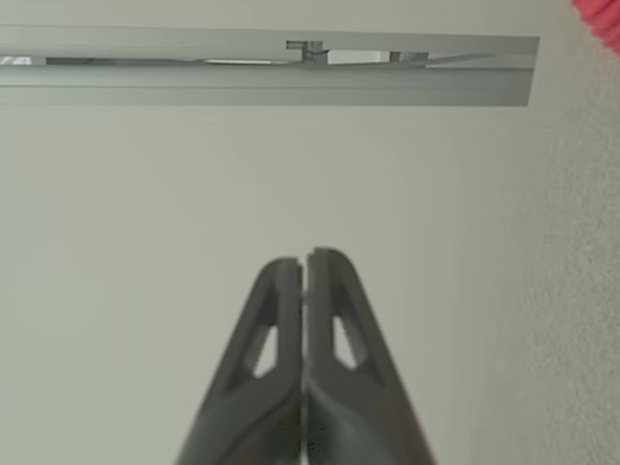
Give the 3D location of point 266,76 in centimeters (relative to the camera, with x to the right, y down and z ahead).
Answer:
(-4.0, -13.7, 64.5)

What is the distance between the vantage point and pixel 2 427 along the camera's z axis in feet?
2.71

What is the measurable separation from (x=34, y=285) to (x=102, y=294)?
0.217 ft

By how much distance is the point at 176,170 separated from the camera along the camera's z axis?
27.29 inches

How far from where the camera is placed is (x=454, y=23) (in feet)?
2.10

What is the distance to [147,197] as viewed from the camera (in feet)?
2.31

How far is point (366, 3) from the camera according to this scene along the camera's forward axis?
62.3 centimetres

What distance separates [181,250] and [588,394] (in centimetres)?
48.3

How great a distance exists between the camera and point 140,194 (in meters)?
0.70

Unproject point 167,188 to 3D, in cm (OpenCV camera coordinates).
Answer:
(-13.6, -4.2, 70.2)

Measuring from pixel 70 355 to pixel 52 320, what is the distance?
47mm

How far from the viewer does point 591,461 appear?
1.062 ft

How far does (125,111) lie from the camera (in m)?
0.66

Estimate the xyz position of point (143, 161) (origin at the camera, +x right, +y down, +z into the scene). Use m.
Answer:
(-0.156, -0.066, 0.685)

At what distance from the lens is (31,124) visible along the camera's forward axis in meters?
0.65
